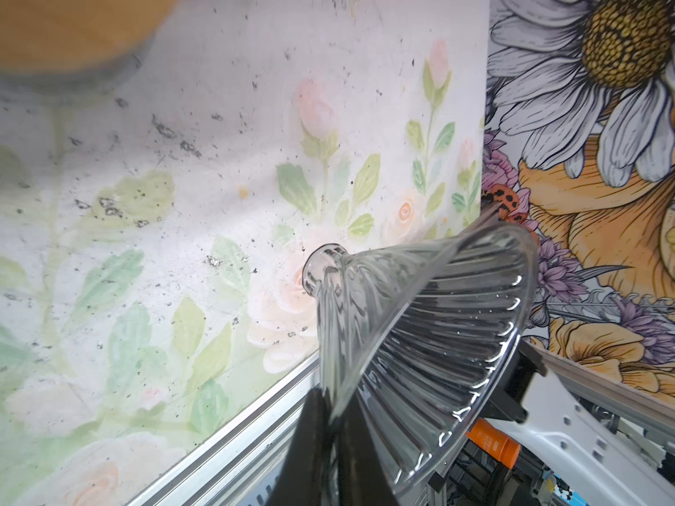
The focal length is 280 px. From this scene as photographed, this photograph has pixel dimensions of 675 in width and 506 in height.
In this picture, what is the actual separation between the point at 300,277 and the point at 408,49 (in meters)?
0.24

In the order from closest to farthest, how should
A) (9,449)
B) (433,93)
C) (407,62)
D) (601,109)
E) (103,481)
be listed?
(9,449) → (103,481) → (407,62) → (433,93) → (601,109)

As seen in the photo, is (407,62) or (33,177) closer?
(33,177)

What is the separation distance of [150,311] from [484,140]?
0.54 m

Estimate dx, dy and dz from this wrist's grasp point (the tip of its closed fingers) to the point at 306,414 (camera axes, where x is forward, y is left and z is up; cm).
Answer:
(-1.4, 0.6, 0.5)

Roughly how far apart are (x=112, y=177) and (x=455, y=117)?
373 millimetres

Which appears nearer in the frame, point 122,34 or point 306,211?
point 122,34

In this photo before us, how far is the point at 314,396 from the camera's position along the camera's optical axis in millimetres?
89

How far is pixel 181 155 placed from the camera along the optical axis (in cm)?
17.5

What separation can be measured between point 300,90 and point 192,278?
15.4 centimetres

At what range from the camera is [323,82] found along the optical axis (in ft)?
0.75

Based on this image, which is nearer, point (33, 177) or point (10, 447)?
point (33, 177)

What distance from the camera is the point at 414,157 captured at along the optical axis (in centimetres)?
33.2

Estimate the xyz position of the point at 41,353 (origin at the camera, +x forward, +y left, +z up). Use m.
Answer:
(0.155, 0.164, -0.052)

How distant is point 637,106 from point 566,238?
0.623 ft

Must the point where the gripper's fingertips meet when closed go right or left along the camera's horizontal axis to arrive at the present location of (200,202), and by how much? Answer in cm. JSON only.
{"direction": "left", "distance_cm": 9.0}

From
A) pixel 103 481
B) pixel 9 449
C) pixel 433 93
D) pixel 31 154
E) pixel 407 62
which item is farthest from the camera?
pixel 433 93

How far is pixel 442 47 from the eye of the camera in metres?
0.32

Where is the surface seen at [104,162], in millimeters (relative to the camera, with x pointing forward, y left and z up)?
(152, 128, 46)

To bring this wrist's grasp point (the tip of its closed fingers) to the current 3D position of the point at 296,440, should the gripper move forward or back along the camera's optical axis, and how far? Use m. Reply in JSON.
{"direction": "back", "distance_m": 0.023}

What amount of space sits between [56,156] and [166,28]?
87 millimetres

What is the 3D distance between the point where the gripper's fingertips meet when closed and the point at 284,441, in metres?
0.25

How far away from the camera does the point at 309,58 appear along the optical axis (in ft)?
0.71

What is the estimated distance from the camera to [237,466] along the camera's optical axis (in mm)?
268

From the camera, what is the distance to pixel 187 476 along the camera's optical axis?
9.28 inches

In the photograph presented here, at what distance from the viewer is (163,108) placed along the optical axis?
0.16 m

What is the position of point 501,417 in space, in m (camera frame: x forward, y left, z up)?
(0.254, -0.142, -0.133)
